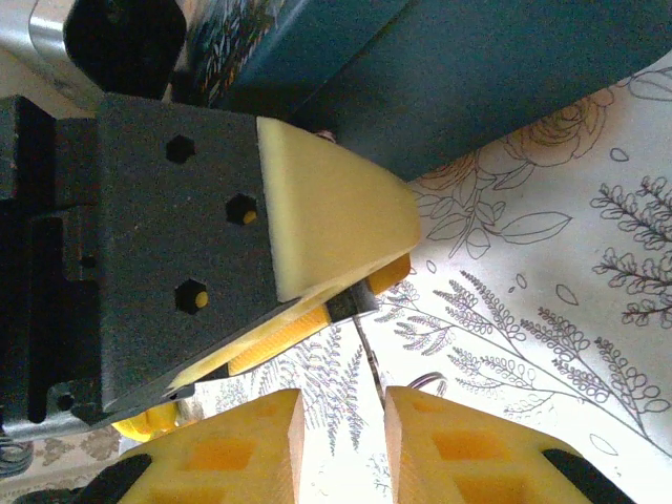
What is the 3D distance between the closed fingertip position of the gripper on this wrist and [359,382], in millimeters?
86

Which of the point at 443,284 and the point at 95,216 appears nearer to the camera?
the point at 95,216

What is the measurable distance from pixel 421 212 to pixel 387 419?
8.4cm

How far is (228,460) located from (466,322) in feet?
0.288

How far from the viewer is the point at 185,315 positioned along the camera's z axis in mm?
67

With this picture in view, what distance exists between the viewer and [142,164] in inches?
2.73

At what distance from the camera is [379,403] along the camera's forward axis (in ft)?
0.542

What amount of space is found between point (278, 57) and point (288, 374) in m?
0.185

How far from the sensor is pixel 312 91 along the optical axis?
87 millimetres

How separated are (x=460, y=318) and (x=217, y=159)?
0.096 metres

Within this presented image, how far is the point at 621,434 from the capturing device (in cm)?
9.6

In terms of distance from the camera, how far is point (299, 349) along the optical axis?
219 mm

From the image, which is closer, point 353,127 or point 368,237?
point 368,237

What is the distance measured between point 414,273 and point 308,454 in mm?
117

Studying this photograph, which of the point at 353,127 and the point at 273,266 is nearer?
the point at 273,266

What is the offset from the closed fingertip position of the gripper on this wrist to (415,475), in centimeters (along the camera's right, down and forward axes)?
(1.0, -0.2, -3.1)

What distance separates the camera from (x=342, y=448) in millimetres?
183

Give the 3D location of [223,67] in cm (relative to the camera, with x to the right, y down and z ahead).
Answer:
(-2.7, -4.2, 9.4)

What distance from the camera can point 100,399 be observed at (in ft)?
0.234

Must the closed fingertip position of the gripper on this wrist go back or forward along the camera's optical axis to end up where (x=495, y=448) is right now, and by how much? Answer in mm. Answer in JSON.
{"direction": "back", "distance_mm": 26}

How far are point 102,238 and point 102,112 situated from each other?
0.022 m

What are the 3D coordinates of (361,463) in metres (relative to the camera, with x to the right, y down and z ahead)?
(0.010, 0.090, 0.173)

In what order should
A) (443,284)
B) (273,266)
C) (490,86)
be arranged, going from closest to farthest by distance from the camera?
(273,266) → (490,86) → (443,284)

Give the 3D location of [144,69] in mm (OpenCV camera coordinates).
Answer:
(-59, -55, 123)

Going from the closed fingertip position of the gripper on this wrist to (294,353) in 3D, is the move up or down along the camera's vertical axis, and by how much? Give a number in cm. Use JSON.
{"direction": "down", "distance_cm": 2.0}

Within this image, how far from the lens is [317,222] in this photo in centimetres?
7.4

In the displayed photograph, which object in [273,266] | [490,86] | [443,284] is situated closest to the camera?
[273,266]
